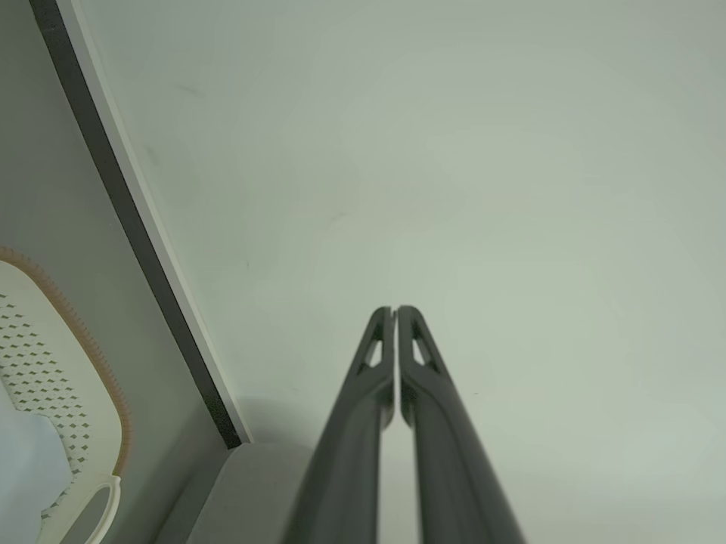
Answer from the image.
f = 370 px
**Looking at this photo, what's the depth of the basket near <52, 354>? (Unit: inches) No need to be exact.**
Close to 16 inches.

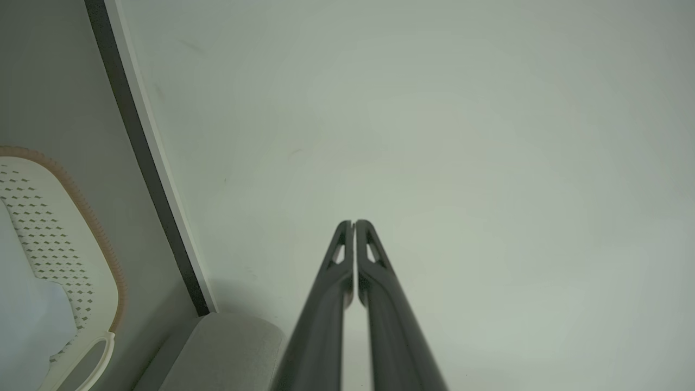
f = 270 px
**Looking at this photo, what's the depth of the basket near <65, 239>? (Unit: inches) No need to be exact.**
Close to 14 inches.

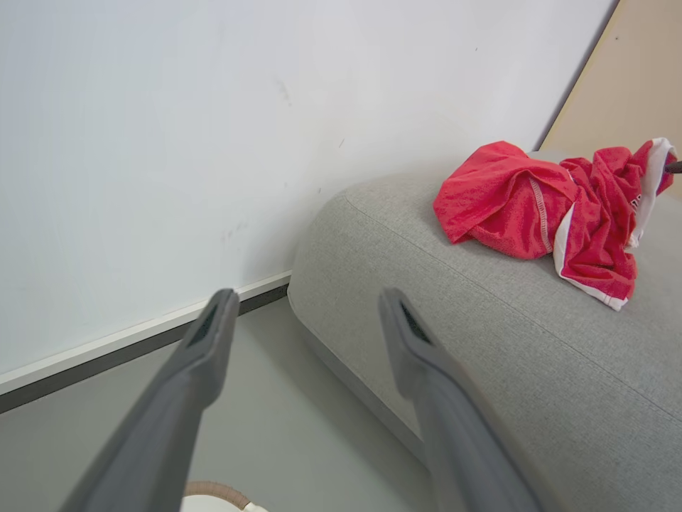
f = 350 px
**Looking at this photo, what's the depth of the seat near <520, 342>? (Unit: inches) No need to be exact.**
Close to 15 inches.

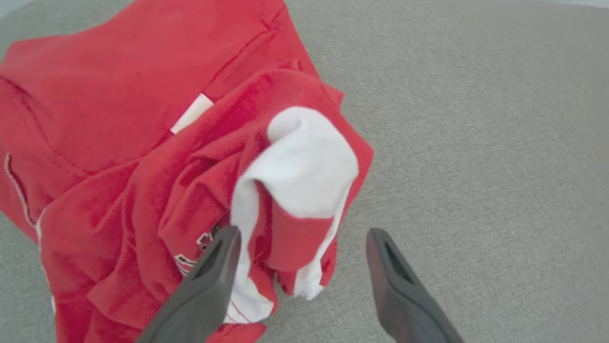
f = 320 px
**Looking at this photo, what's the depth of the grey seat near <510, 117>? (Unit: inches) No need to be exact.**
Close to 13 inches.

